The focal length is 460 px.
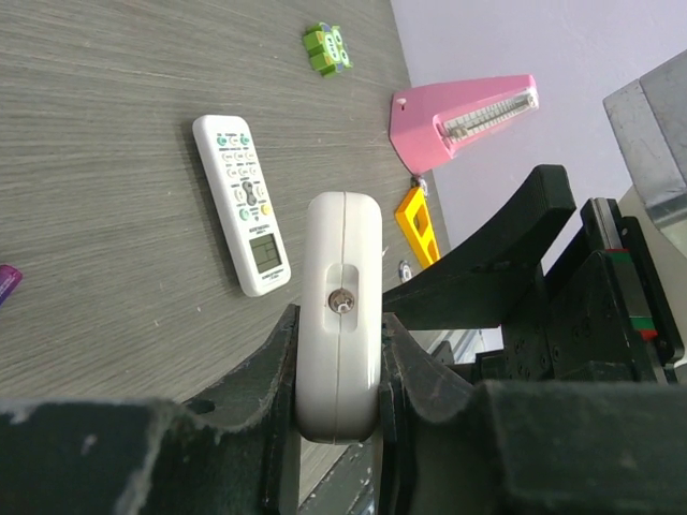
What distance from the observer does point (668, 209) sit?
9.7cm

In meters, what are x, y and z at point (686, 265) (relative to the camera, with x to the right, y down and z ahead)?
(0.097, 0.002, 0.128)

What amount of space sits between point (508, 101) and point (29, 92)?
1.835ft

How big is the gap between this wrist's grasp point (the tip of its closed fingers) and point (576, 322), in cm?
8.0

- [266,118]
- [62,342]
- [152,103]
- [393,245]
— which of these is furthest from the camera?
[393,245]

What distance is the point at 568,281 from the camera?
0.164 meters

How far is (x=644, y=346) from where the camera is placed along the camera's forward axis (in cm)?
12.8

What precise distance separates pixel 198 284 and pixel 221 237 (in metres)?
0.044

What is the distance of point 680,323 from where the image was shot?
130 mm

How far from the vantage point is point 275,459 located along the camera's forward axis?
7.4cm

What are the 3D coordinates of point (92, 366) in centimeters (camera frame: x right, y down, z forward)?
(-13.0, 5.6, 24.2)

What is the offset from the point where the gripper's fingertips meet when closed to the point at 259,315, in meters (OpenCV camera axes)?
(-0.065, 0.026, 0.210)

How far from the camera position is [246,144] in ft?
1.147

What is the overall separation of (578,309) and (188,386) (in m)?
0.230

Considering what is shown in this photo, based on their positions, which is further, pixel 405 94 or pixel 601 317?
pixel 405 94

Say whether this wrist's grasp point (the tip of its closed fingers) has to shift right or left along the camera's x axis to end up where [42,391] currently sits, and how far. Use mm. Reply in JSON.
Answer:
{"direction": "left", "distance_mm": 142}

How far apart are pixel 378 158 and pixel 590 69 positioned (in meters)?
0.395

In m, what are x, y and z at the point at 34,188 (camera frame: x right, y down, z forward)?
(-0.154, -0.035, 0.234)

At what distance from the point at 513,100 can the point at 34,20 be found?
550 millimetres

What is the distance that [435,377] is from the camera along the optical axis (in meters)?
0.088

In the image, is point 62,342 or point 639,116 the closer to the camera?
point 639,116

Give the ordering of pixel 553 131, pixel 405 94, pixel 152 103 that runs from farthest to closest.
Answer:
pixel 553 131 > pixel 405 94 > pixel 152 103

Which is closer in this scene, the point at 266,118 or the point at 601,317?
the point at 601,317

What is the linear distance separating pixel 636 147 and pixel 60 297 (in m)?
0.251

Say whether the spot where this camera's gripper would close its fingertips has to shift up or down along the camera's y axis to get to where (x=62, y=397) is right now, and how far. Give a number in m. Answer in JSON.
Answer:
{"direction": "down", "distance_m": 0.049}

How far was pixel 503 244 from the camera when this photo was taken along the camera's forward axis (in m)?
0.176

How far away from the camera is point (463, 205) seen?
85.3 centimetres
